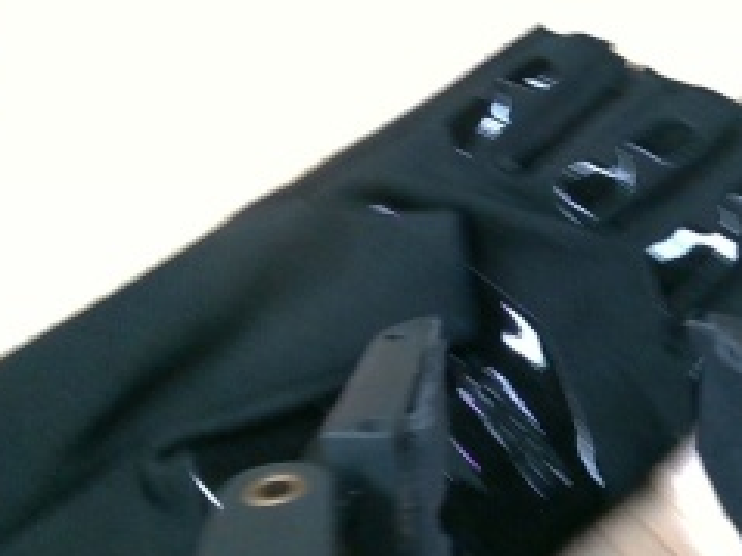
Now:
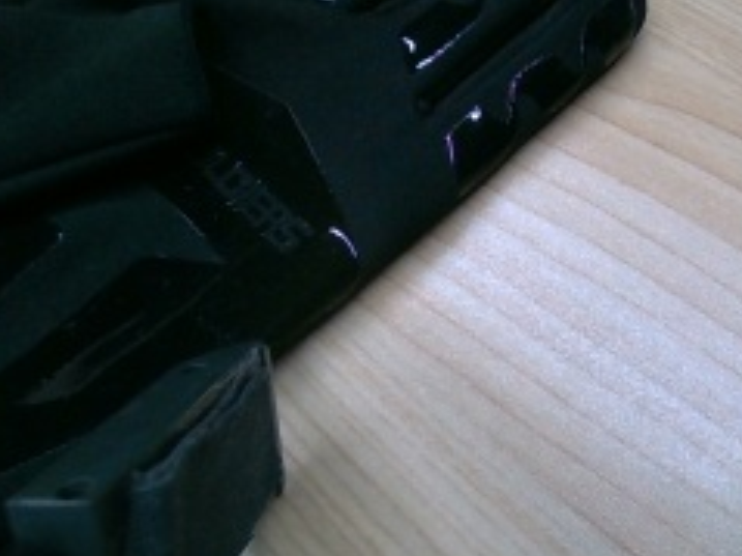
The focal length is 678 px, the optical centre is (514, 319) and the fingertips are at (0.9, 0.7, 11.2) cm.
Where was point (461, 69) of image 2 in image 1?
[706, 299]
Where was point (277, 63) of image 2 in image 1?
[534, 281]
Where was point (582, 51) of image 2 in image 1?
out of view
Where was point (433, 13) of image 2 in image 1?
[680, 237]
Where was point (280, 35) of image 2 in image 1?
[538, 252]
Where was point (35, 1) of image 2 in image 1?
[323, 196]
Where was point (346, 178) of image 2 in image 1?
[596, 402]
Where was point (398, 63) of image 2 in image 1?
[647, 289]
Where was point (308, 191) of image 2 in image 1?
[561, 415]
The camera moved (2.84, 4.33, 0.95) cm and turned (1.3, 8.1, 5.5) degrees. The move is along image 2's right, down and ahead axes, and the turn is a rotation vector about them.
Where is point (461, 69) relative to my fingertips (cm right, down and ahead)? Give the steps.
Same point in image 1: (706, 299)
Lens distortion: small
With the camera's turn undone = (706, 299) rotated by (-1.3, -8.1, -5.5) degrees = (604, 301)
Shift in y = 301 - 69 = 232 px
Pixels from centre = 301 - 319 = -18 px
Depth = (focal length * move down - pixels from centre * move ahead) / shift = (678 * 4.33 - (-18) * 0.95) / 232 = (2935.74 - (-17.1)) / 232 = 2952.84 / 232 = 12.7 cm
Right of the camera = (x - centre x) * depth / focal length = (461 - 514) * 12.7 / 678 = -1.0 cm
Down from the camera = (y - centre y) * depth / focal length = (69 - 319) * 12.7 / 678 = -4.7 cm
From the fingertips = (right, down, depth) - fingertips = (-1.0, -4.7, 12.7) - (0.9, 0.7, 11.2) = (-1.9, -5.4, 1.5) cm
If I closed now, would that point be between the fingertips? no
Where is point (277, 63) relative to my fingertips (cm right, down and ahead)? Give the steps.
Same point in image 1: (534, 281)
Lens distortion: small
With the camera's turn undone = (534, 281) rotated by (-1.3, -8.1, -5.5) degrees = (435, 299)
Shift in y = 299 - 63 = 236 px
Pixels from centre = 299 - 319 = -20 px
Depth = (focal length * move down - pixels from centre * move ahead) / shift = (678 * 4.33 - (-20) * 0.95) / 236 = (2935.74 - (-19)) / 236 = 2954.74 / 236 = 12.5 cm
Right of the camera = (x - centre x) * depth / focal length = (277 - 514) * 12.5 / 678 = -4.4 cm
Down from the camera = (y - centre y) * depth / focal length = (63 - 319) * 12.5 / 678 = -4.7 cm
From the fingertips = (right, down, depth) - fingertips = (-4.4, -4.7, 12.5) - (0.9, 0.7, 11.2) = (-5.3, -5.4, 1.3) cm
If I closed now, would that point be between the fingertips? no
